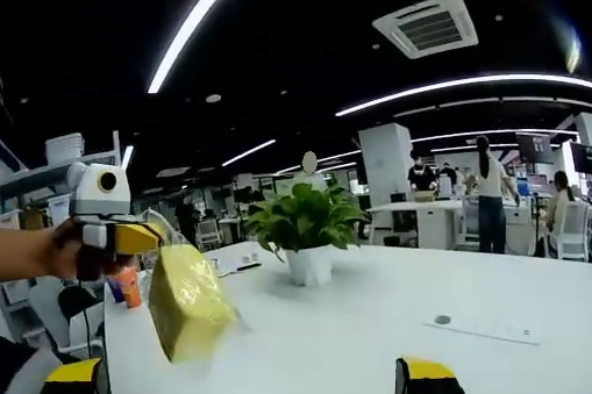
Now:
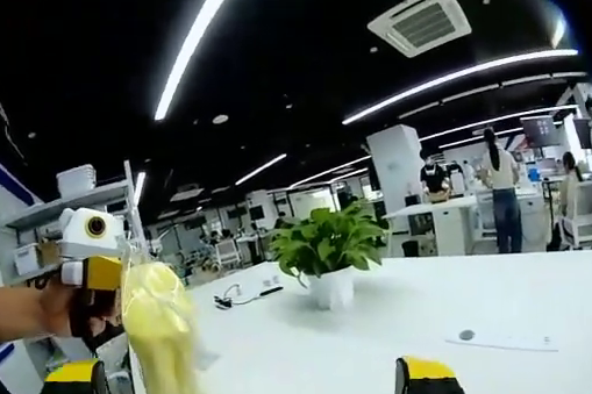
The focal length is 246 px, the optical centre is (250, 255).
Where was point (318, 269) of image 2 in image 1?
[296, 244]
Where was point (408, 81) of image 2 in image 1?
[407, 82]
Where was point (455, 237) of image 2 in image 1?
[437, 238]
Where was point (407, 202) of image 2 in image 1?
[393, 199]
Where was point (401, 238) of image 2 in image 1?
[383, 233]
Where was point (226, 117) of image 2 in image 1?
[219, 97]
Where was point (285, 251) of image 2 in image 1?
[264, 224]
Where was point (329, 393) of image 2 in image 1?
[301, 363]
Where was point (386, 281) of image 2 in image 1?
[365, 265]
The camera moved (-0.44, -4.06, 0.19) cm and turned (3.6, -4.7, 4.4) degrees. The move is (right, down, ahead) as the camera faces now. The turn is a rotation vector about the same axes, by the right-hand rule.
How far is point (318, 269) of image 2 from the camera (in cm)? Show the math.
Match in image 1: (296, 244)
Lens distortion: small
With the camera's turn undone = (296, 244) rotated by (-3.6, 4.7, -4.4) degrees = (317, 255)
Parallax in y = 255 - 269 = -14 px
Pixels from centre = 255 - 255 = 0 px
Depth = (focal length * move down - pixels from centre * move ahead) / parallax = (246 * (-4.06) - 0 * 0.19) / (-14) = (-998.76 - 0) / (-14) = -998.76 / (-14) = 71.3 cm
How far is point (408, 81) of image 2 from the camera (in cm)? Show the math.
Match in image 1: (407, 82)
Lens distortion: too large to triangulate
Depth by eye ~ 233.0 cm
